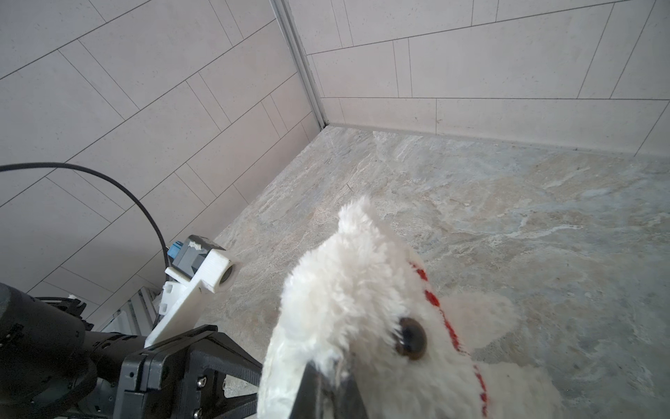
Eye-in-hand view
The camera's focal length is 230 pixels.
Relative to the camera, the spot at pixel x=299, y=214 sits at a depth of 585 millimetres.
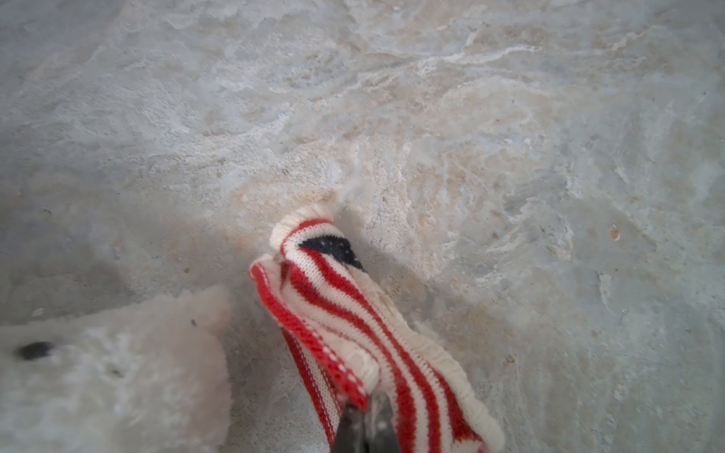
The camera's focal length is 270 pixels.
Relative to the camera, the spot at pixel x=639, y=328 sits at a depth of 183 millimetres.
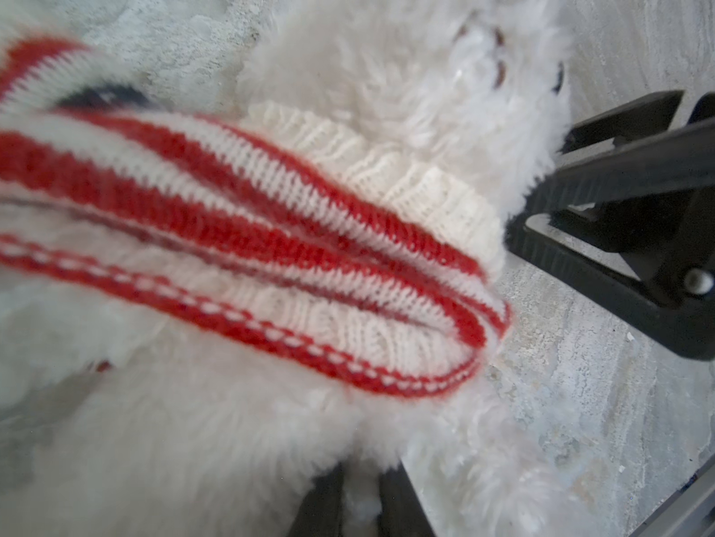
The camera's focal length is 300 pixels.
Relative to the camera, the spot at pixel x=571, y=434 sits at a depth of 181 millimetres.
